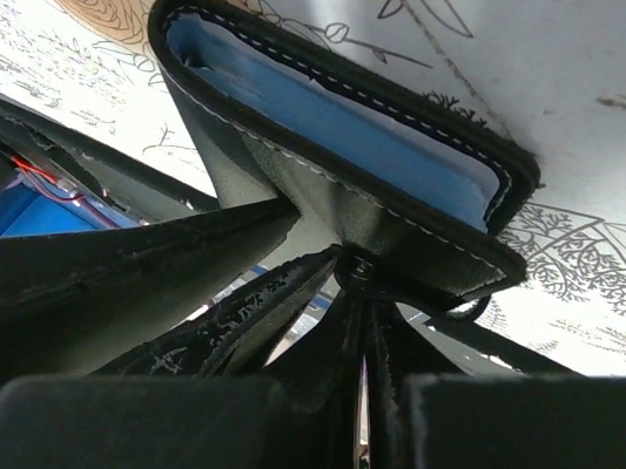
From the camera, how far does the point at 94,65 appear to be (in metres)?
0.159

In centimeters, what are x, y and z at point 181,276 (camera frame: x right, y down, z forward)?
(-2.7, 0.9, 11.0)

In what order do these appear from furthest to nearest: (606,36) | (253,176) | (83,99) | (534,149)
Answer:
(83,99)
(253,176)
(534,149)
(606,36)

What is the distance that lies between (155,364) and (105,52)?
9.6 centimetres

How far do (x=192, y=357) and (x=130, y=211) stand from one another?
0.305 m

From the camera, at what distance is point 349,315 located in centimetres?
10.8

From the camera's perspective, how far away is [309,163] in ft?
0.287

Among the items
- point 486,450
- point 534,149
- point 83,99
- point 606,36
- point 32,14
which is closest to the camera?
point 486,450

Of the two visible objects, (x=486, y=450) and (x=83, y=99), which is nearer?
(x=486, y=450)

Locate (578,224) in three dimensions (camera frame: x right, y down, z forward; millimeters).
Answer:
(49, -2, 88)

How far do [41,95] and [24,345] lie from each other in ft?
0.584

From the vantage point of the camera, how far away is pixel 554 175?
8.0 centimetres

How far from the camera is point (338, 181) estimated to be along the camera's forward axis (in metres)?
0.087

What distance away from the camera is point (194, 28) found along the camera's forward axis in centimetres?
9.4

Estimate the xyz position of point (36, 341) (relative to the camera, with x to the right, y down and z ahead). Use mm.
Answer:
(-45, 17, 88)

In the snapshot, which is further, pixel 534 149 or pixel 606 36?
pixel 534 149

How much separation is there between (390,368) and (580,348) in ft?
0.302

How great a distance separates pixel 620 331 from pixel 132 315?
11.2 cm

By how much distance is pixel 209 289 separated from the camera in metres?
0.123

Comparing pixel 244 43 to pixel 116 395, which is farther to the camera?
pixel 244 43

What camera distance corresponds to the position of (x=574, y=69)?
0.196 ft

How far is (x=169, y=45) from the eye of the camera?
0.093 metres
